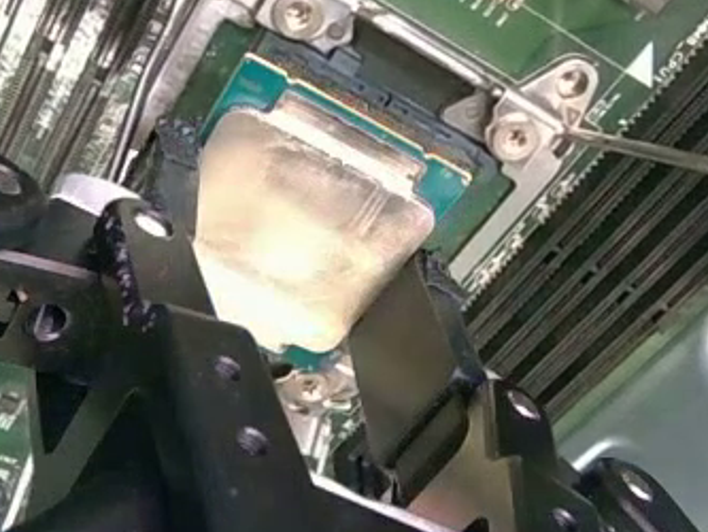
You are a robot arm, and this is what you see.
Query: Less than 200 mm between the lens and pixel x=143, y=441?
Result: yes
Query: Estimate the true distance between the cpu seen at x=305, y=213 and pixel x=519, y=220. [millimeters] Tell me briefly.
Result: About 51 mm, straight-line.
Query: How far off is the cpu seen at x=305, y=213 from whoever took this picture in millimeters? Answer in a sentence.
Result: The depth is 145 mm.
